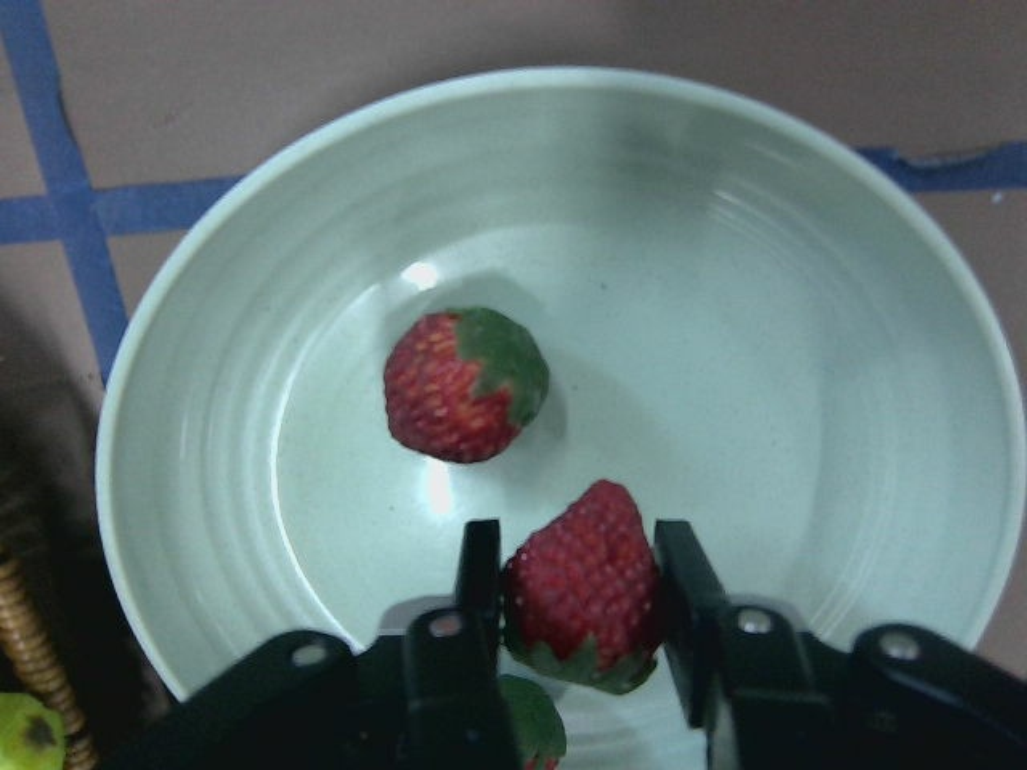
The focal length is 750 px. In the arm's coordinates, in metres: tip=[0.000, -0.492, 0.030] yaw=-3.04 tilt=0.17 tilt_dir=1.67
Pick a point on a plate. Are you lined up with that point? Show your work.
Plate: at (775, 348)
Where the gripper would land: (580, 564)
Offset right in the image: about 0.042 m
Offset up in the image: about 0.041 m
Image right, in the arm's axes = (cos(yaw), sin(yaw)) = (cos(-3.04), sin(-3.04)) = (-0.995, -0.101)
Image up, in the arm's axes = (-sin(yaw), cos(yaw)) = (0.101, -0.995)
Move = offset right * image right + offset up * image up = 0.042 * (-0.995, -0.101) + 0.041 * (0.101, -0.995) = (-0.038, -0.045) m
Target = tip + move = (0.000, -0.492) + (-0.038, -0.045) = (-0.038, -0.537) m
Length of the move = sqrt((-0.038)^2 + (-0.045)^2) = 0.059 m
Lined up (within 0.02 m)? 0.059 >= 0.02, so no
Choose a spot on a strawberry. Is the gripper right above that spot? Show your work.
Strawberry: at (469, 372)
Where the gripper would land: (580, 564)
Offset right in the image: about -0.022 m
Offset up in the image: about 0.045 m
Image right, in the arm's axes = (cos(yaw), sin(yaw)) = (cos(-3.04), sin(-3.04)) = (-0.995, -0.101)
Image up, in the arm's axes = (-sin(yaw), cos(yaw)) = (0.101, -0.995)
Move = offset right * image right + offset up * image up = -0.022 * (-0.995, -0.101) + 0.045 * (0.101, -0.995) = (0.026, -0.043) m
Target = tip + move = (0.000, -0.492) + (0.026, -0.043) = (0.026, -0.535) m
Length of the move = sqrt(0.026^2 + (-0.043)^2) = 0.050 m
Lined up (within 0.02 m)? 0.050 >= 0.02, so no
